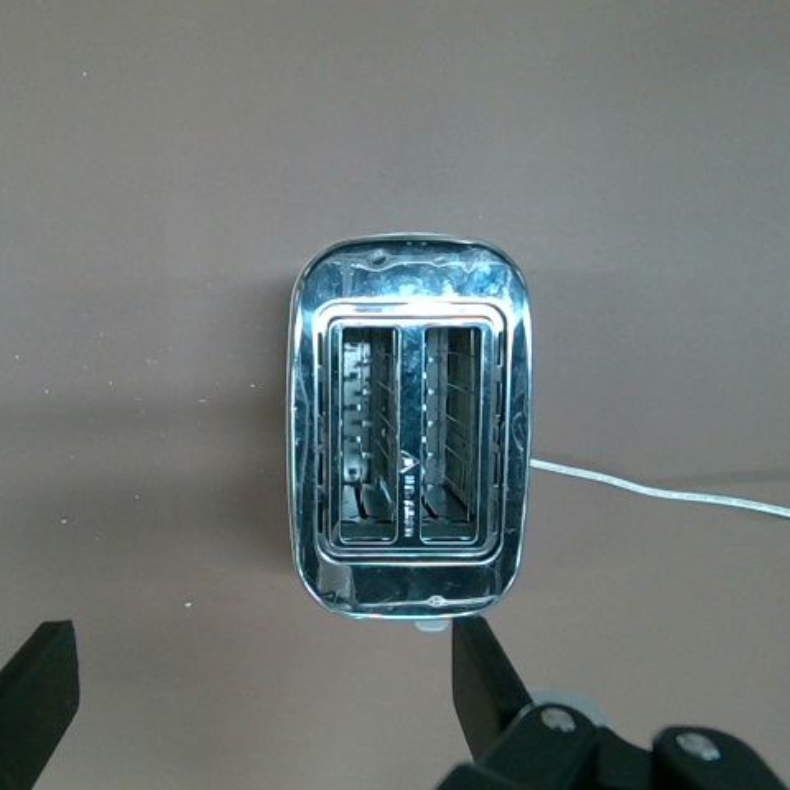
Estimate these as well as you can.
Q: you're the gripper. is the toaster at pixel <410, 446> less than 60 cm from your fingertips?
A: Yes
